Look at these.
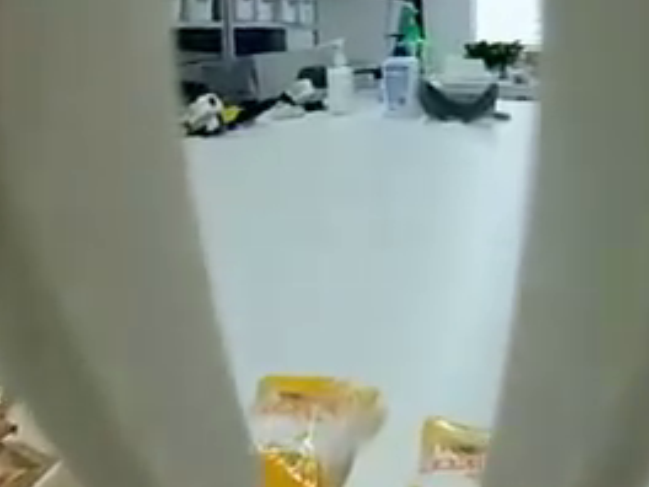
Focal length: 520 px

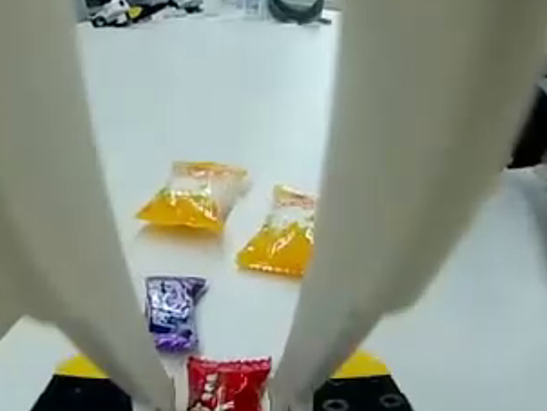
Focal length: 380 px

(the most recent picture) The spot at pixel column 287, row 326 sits 0.16m from the camera.
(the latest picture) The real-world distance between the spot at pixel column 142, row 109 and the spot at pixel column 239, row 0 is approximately 1.21m.
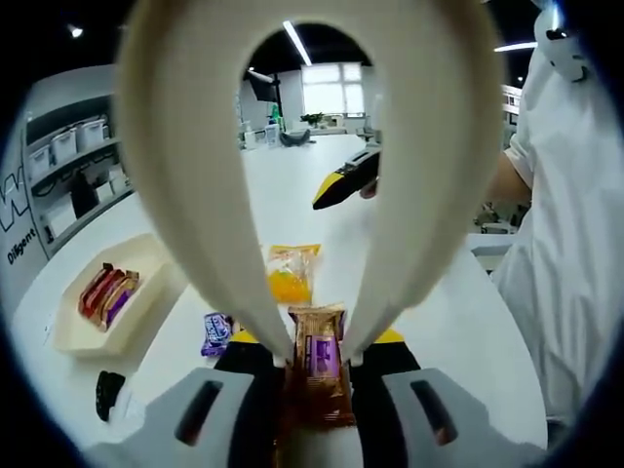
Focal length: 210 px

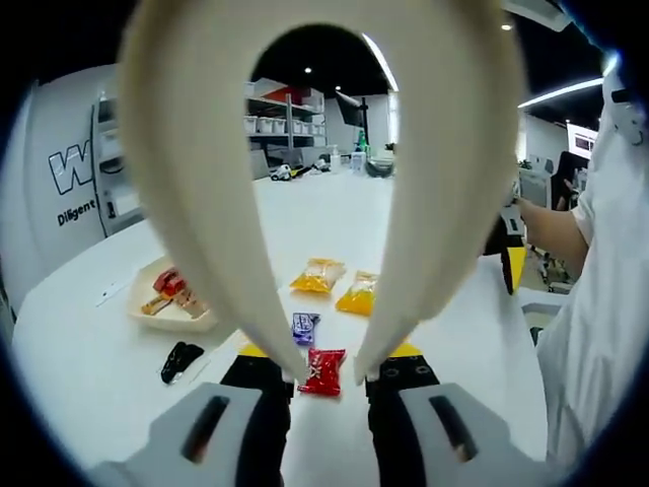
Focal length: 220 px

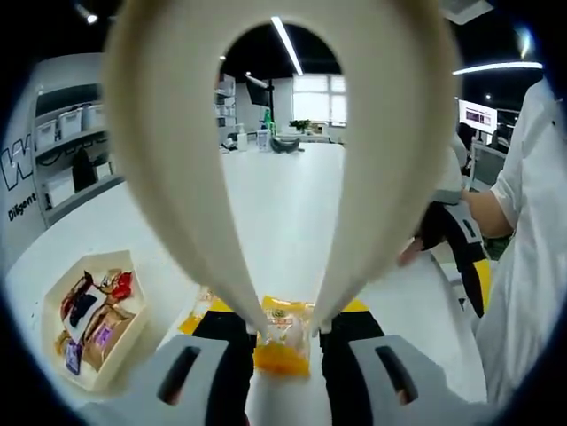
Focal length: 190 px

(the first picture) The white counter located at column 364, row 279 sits 0.32m from the camera.
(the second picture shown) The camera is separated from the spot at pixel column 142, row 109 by 0.36m.
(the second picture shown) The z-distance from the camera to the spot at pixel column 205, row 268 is 0.18m.
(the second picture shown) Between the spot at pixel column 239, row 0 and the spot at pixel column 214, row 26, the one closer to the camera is the spot at pixel column 214, row 26.
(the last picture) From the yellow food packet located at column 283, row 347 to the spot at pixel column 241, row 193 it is 0.38m.
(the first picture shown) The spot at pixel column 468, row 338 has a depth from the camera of 0.25m.
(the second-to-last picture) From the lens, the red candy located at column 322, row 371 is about 0.14m away.
